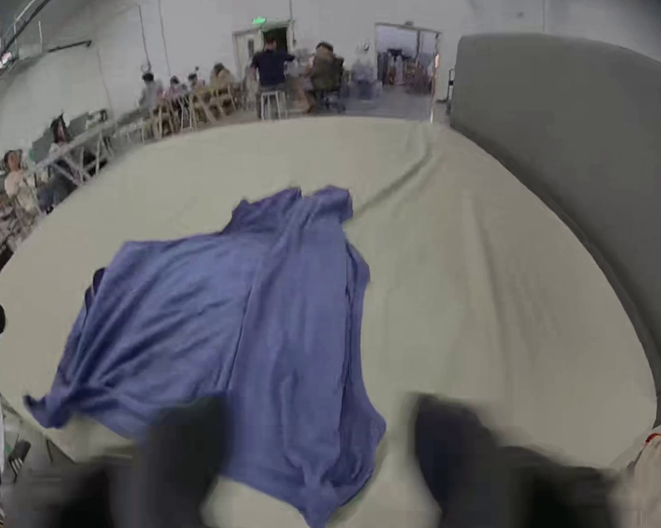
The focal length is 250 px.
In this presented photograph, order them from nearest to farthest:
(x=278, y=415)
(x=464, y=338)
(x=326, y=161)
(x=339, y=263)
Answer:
(x=278, y=415)
(x=464, y=338)
(x=339, y=263)
(x=326, y=161)

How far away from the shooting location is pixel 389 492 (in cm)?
15.9

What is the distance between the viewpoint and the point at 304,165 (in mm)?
661

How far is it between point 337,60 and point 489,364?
4.451 metres

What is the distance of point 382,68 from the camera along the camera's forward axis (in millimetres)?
5428

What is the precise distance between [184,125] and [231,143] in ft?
15.191

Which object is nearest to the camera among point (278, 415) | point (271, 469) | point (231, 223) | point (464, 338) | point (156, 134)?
point (271, 469)

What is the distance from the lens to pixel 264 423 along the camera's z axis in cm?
20.4

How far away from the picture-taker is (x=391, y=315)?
0.302 meters

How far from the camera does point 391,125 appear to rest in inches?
40.74

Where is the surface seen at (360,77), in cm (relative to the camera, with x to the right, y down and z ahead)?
(75.1, -448.3, 506.7)

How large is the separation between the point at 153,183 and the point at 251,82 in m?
5.945

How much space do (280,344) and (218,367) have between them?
0.075 m

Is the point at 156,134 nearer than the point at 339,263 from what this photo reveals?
No

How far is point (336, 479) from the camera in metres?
0.170

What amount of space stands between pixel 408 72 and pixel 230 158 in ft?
23.558

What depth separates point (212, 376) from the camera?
23.8 centimetres

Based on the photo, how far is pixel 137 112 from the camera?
5.824 feet

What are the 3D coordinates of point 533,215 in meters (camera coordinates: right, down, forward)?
(0.495, -0.126, 0.492)

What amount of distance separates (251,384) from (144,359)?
0.491ft

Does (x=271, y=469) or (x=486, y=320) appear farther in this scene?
(x=486, y=320)

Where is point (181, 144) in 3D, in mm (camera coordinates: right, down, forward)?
(-735, -613, 1047)

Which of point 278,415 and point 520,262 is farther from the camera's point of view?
point 520,262
